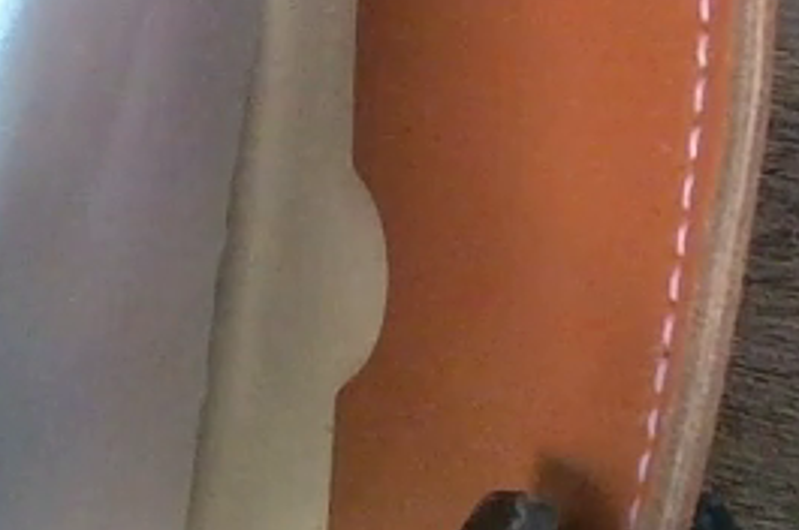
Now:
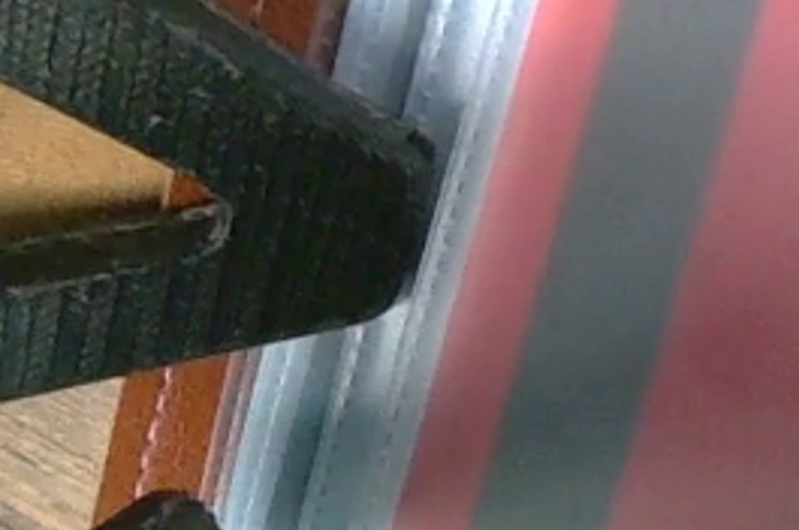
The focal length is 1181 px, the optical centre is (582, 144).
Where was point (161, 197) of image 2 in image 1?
out of view
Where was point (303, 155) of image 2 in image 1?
moved
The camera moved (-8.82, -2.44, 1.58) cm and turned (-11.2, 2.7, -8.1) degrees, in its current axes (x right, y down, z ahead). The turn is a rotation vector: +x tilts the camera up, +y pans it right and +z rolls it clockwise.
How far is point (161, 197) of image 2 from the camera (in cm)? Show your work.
Same point in image 1: out of view, so can't triangulate
Depth ≈ 9.0 cm
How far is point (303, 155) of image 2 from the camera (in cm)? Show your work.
Same point in image 1: it moved, so can't triangulate
Depth ≈ 8.5 cm
